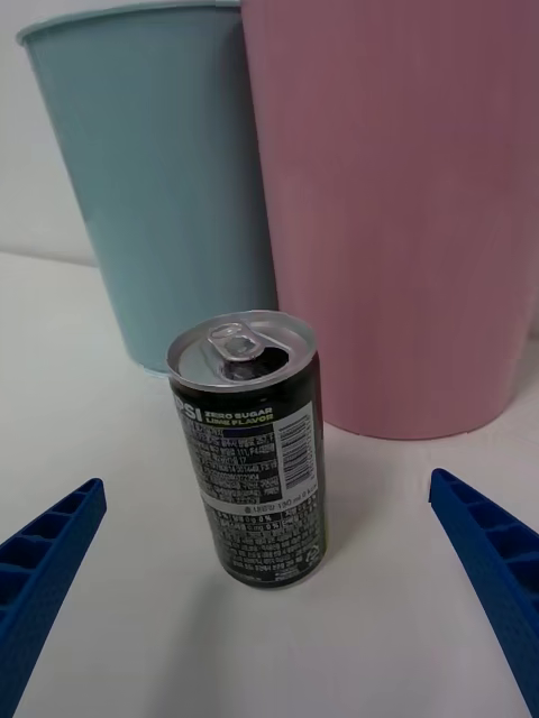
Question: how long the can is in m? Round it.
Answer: Roughly 0.11 m at its longest.

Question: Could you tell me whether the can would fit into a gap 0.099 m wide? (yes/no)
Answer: Yes.

